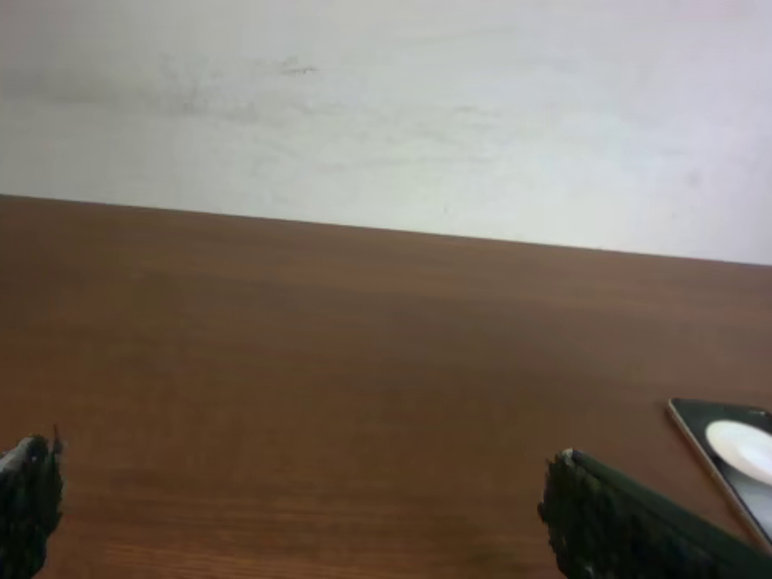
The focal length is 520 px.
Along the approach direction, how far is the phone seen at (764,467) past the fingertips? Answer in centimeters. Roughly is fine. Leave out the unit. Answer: 18
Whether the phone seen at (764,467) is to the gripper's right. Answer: yep
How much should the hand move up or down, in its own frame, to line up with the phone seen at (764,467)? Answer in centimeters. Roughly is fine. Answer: 18 down
